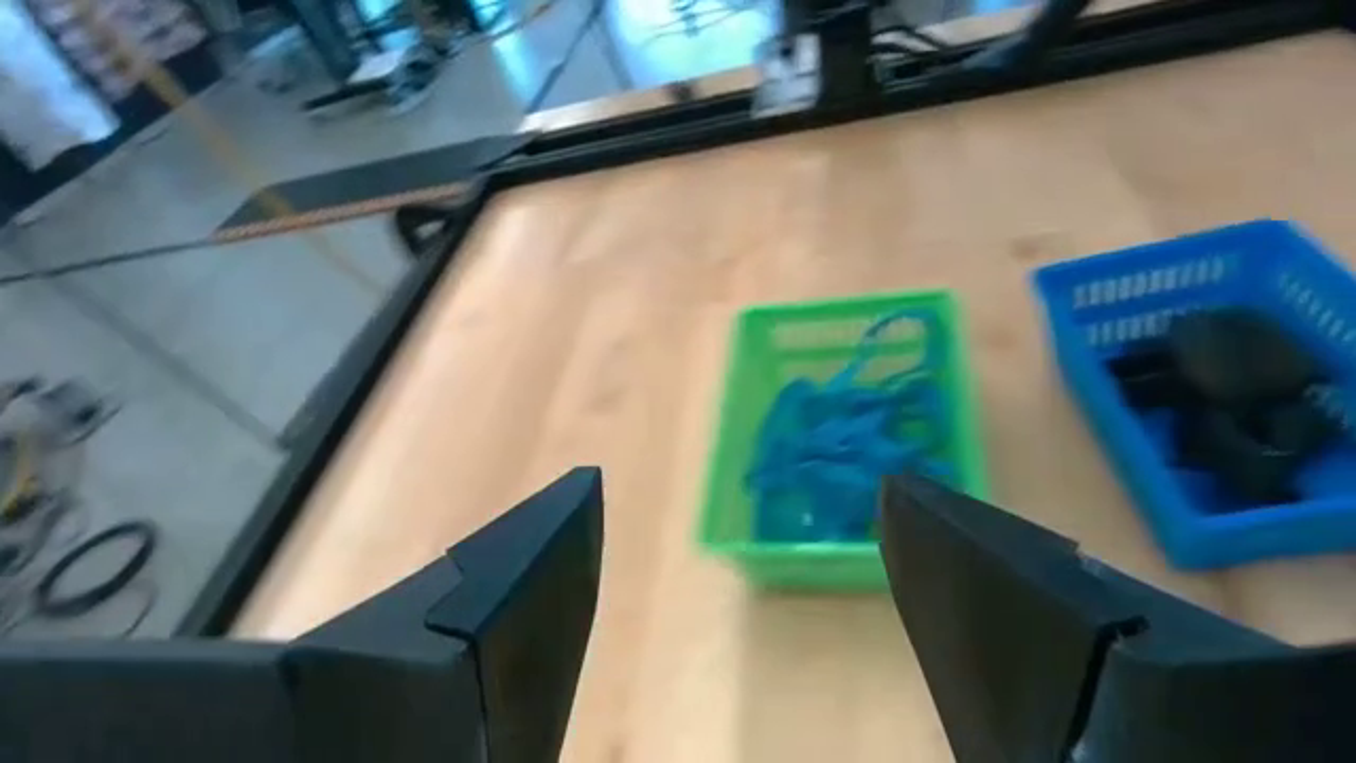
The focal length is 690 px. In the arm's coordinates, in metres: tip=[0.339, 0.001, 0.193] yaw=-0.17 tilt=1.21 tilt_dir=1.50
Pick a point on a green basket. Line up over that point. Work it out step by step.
Green basket: pixel (850, 433)
Spot straight below the gripper: below the image
Gap right in the image ≈ 0.029 m
Gap up in the image ≈ 0.158 m
Image right, in the arm's axes = (cos(yaw), sin(yaw)) = (cos(-0.17), sin(-0.17)) = (0.986, -0.169)
Image up, in the arm's axes = (-sin(yaw), cos(yaw)) = (0.169, 0.986)
Move = gap right · image right + gap up · image up = 0.029 · (0.986, -0.169) + 0.158 · (0.169, 0.986) = (0.055, 0.151) m
Goal = tip + move = (0.339, 0.001) + (0.055, 0.151) = (0.394, 0.152) m
Length of the move = √(0.055² + 0.151²) = 0.161 m
Lined up already (within 0.02 m)? 0.161 ≥ 0.02, so no
